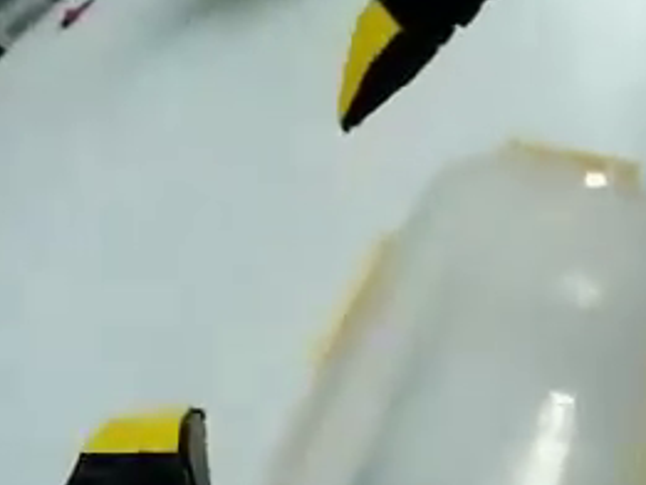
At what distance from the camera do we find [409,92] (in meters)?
0.382

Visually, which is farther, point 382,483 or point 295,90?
point 295,90

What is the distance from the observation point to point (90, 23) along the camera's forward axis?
0.786m

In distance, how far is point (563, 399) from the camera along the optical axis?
0.205m

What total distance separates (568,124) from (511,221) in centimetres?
9.2

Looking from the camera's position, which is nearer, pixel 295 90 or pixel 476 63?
pixel 476 63

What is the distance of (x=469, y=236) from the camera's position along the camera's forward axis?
0.280 metres

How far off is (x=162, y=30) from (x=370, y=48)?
1.918 ft

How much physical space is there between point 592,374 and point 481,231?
103mm

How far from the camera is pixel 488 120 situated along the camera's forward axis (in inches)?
13.20

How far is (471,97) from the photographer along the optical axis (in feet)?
1.169

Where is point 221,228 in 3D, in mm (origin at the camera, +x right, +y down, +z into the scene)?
(-68, -7, 348)

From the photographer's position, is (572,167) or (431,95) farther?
(431,95)

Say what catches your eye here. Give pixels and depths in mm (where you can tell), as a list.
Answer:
- white table [75,191]: 443 mm
- clear plastic food container [508,389]

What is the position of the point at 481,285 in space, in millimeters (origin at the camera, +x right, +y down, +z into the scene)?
(79, 23, 257)

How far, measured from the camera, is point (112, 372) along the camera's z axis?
301 mm

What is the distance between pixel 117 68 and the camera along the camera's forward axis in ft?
1.977

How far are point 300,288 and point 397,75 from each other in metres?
0.172
